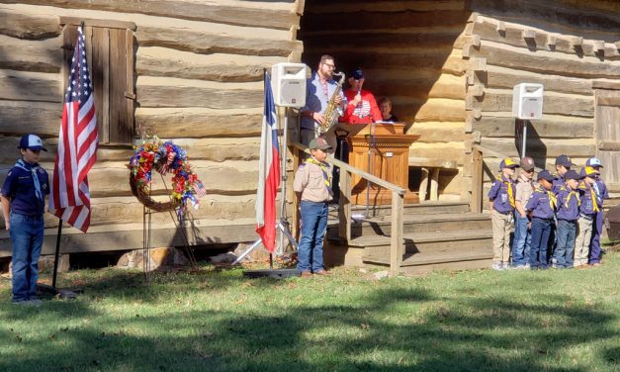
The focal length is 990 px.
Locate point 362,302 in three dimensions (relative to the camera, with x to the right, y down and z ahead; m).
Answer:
(0.52, 1.15, 9.84)

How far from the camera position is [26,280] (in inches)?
373

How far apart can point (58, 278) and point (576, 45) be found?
1003 cm

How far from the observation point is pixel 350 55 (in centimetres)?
1656

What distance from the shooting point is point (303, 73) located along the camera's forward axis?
11969mm

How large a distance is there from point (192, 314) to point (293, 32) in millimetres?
5165

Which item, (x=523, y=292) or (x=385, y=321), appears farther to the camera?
(x=523, y=292)

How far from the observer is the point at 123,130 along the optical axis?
11602mm

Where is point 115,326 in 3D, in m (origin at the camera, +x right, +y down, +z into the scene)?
(-1.62, 1.17, 8.29)

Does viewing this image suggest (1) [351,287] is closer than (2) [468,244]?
Yes

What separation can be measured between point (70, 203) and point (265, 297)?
2.17 m

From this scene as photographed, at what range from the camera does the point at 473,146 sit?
15078mm

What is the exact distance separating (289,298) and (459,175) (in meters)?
6.13

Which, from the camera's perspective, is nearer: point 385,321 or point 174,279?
point 385,321

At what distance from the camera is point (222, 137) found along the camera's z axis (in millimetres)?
12508

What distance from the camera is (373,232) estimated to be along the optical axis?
12.9 meters

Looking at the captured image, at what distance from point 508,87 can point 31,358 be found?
1034 centimetres

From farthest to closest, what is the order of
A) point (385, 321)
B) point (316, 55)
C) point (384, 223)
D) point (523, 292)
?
point (316, 55) > point (384, 223) > point (523, 292) > point (385, 321)

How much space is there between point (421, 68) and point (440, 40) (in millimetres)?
612

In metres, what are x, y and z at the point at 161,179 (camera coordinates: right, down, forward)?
(-1.81, -0.08, 12.12)

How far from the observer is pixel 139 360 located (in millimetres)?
7129

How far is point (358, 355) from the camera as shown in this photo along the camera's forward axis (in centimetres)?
748

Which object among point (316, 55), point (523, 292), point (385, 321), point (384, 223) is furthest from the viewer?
point (316, 55)
